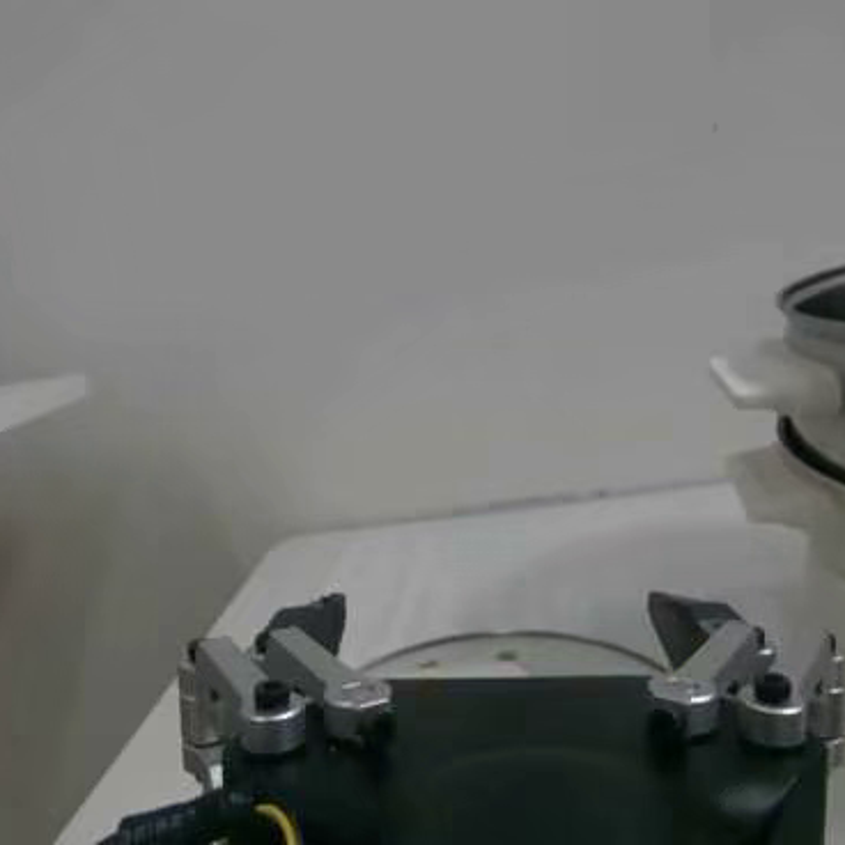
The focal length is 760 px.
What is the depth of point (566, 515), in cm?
72.4
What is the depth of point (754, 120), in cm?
64.0
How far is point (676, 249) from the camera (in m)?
0.68
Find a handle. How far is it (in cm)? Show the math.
Location: (770, 380)
Endpoints: (709, 371), (840, 382)
Size in pixels = √((840 − 709)² + (382 − 371)²) = 131 px
Real size ≈ 6.3 cm
Depth = focal length × real size ÷ size in pixels = 760 × 6.3 ÷ 131 = 36.5 cm
